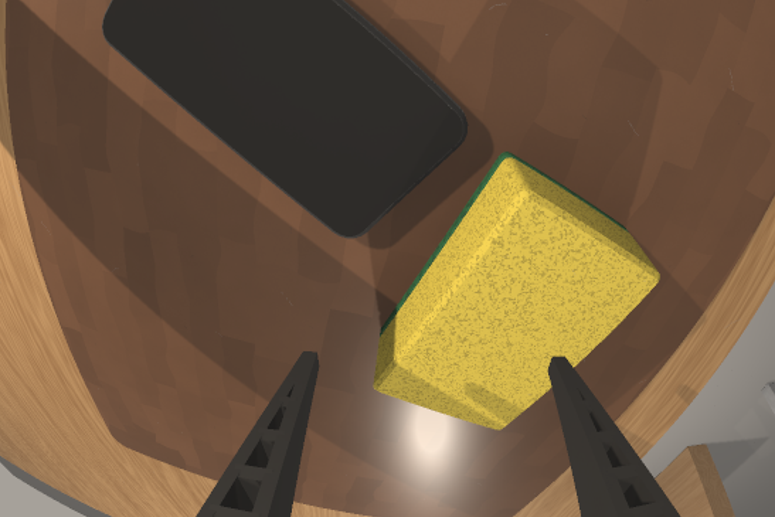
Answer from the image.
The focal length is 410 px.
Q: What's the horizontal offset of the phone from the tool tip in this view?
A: left by 0.056 m
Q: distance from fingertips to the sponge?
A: 0.041 m
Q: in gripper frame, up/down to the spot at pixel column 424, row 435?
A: down by 0.150 m
